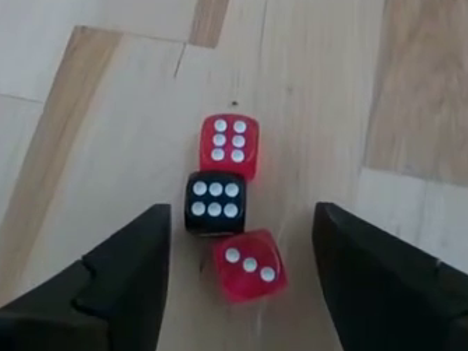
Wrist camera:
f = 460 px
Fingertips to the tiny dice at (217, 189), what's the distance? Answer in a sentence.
The tiny dice at (217, 189) sits 0.013 m from the gripper's fingertips.
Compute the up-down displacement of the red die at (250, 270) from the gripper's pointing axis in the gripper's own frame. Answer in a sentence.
In the wrist view, the vertical jog that puts the tool tip in line with the red die at (250, 270) is 0.005 m down.
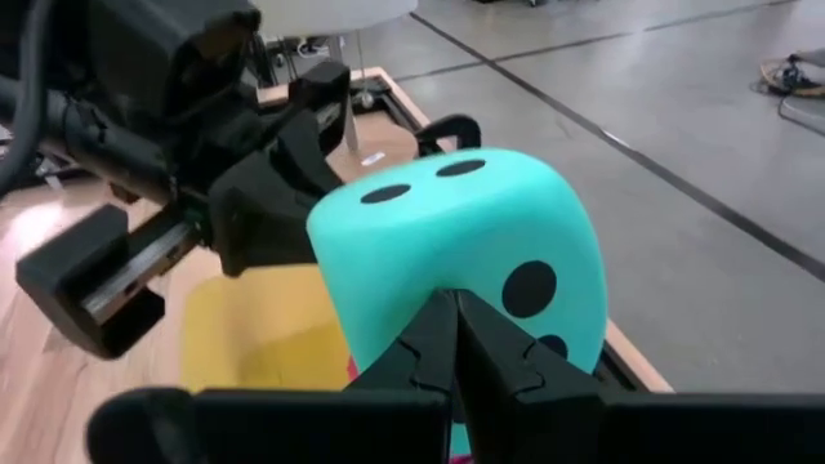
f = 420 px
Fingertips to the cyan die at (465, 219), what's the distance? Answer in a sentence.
The cyan die at (465, 219) sits 0.023 m from the gripper's fingertips.
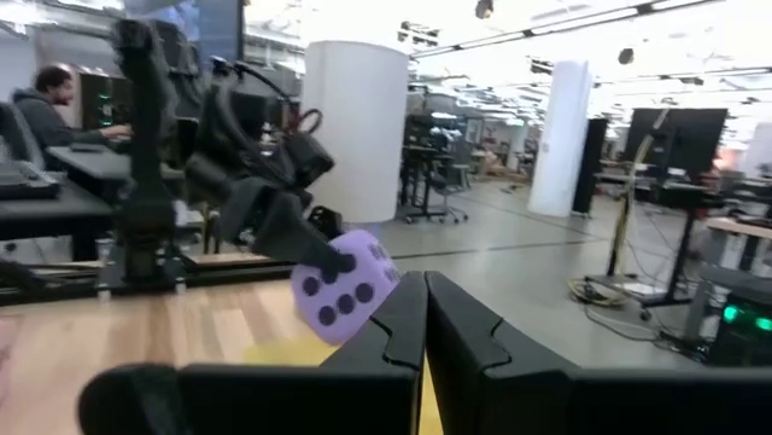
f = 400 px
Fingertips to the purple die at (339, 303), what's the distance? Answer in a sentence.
The purple die at (339, 303) sits 0.240 m from the gripper's fingertips.
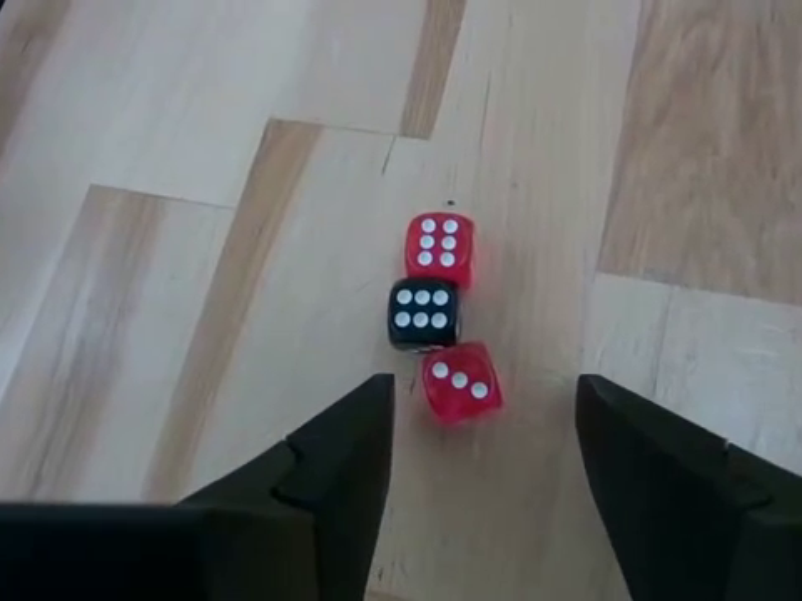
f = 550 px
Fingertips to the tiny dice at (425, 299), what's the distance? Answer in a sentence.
The tiny dice at (425, 299) sits 0.024 m from the gripper's fingertips.
